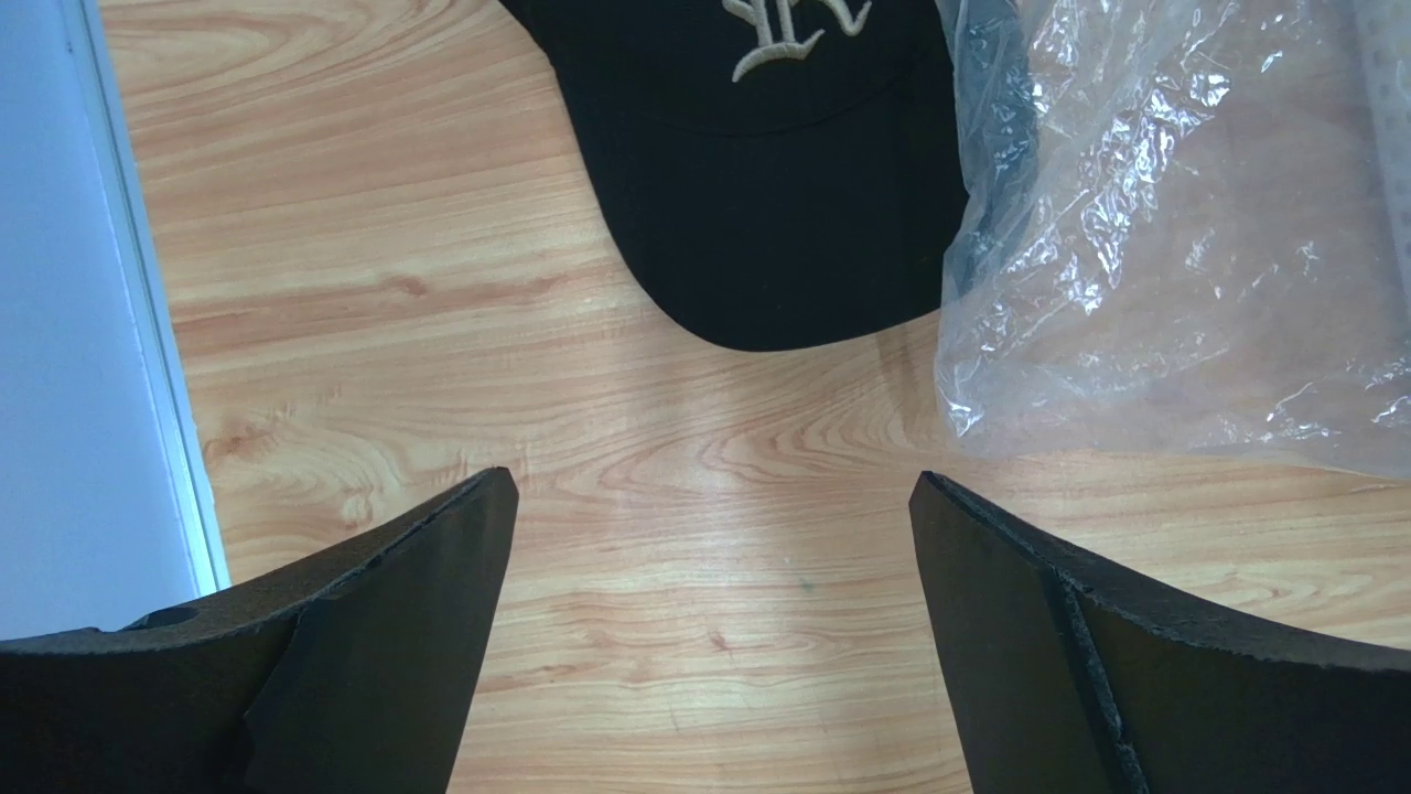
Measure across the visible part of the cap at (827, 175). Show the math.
True size ~ 13.9 cm
Edge pixels: (589, 175), (960, 175)
Size in pixels = 960 - 589 = 371 px
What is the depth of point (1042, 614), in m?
0.091
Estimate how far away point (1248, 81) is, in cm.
25.9
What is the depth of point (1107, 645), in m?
0.076
